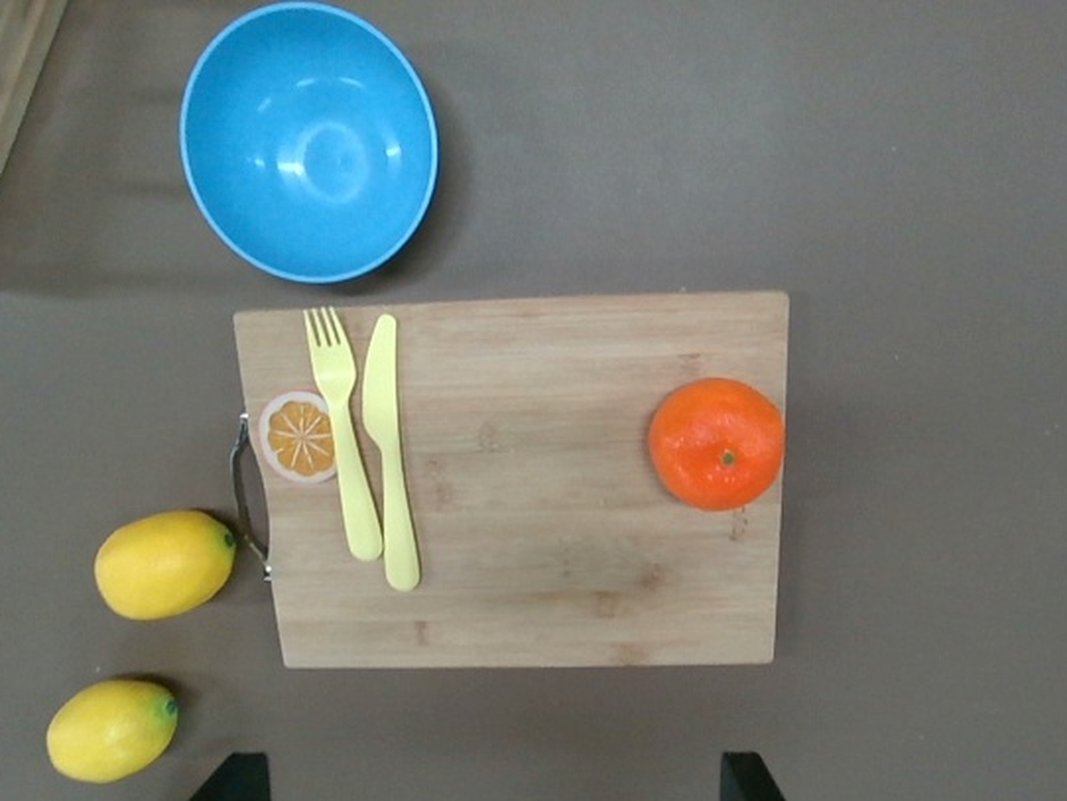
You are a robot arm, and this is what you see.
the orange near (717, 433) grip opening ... 7.2 cm.
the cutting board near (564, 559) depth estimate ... 48.5 cm.
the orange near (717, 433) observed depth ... 40.5 cm.
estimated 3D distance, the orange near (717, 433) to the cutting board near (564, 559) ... 13.5 cm.
